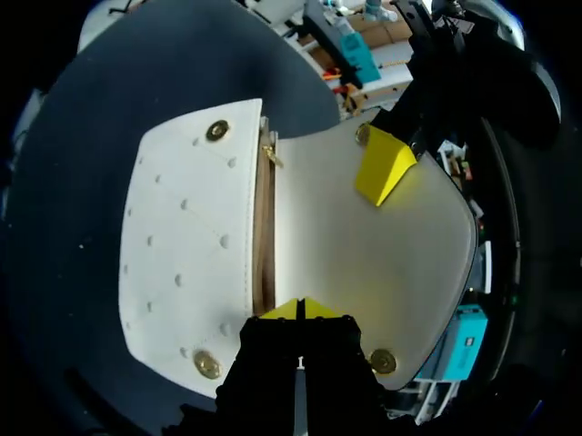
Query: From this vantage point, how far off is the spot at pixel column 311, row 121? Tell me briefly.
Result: In camera coordinates, the spot at pixel column 311, row 121 has a depth of 44.8 cm.
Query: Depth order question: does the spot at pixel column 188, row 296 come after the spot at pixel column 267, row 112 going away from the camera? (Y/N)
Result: N
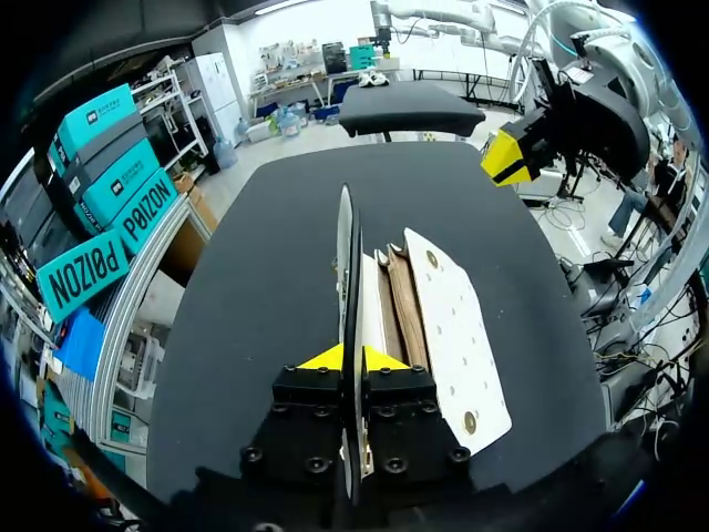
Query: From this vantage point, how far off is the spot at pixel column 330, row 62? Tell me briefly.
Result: In camera coordinates, the spot at pixel column 330, row 62 has a depth of 314.2 cm.
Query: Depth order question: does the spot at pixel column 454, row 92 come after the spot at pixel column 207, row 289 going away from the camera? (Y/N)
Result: Y
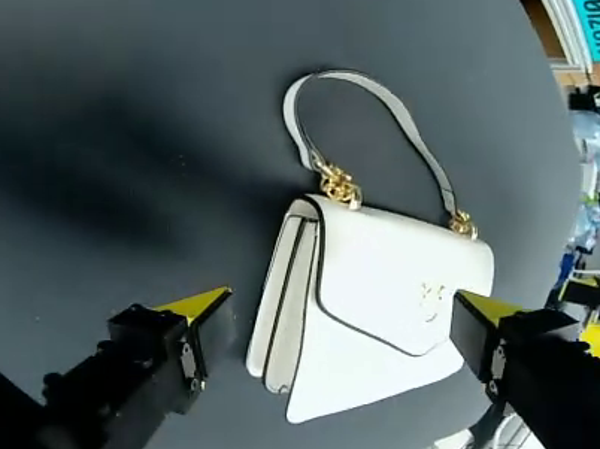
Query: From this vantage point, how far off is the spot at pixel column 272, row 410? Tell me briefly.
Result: In camera coordinates, the spot at pixel column 272, row 410 has a depth of 23.6 cm.
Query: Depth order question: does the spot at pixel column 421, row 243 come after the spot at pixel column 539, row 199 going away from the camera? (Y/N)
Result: N
